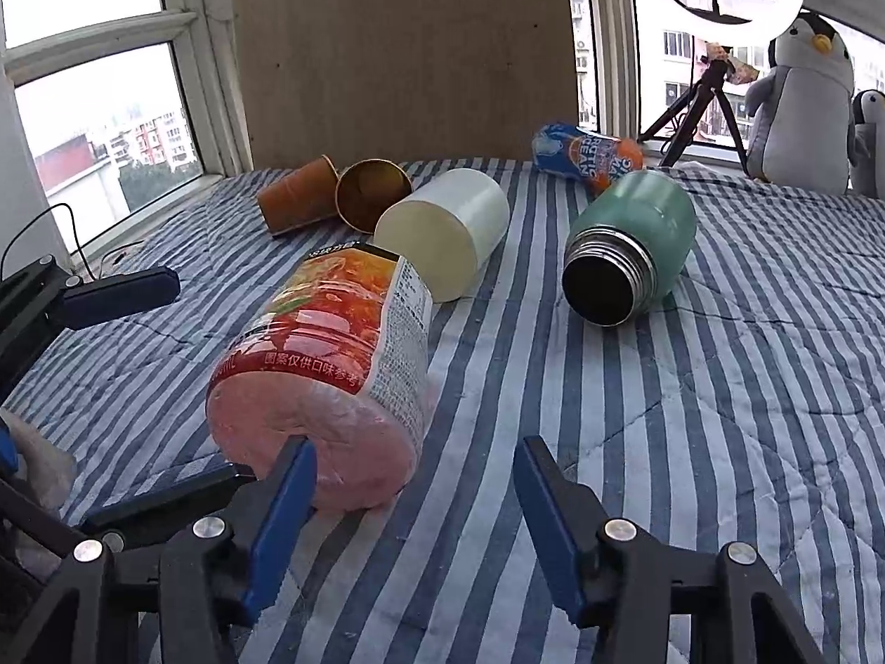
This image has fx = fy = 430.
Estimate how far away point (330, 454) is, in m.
0.15
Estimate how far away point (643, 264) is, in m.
0.21
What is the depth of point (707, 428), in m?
0.17
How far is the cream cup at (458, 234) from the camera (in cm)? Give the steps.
Physical span: about 6.5 cm
Endpoints: (413, 192), (487, 262)
Span in the image = sqrt((487 - 413)^2 + (262 - 192)^2) = 102 px
Distance = focal length * physical span / span in the image = 430 * 6.5 / 102 = 27.4 cm
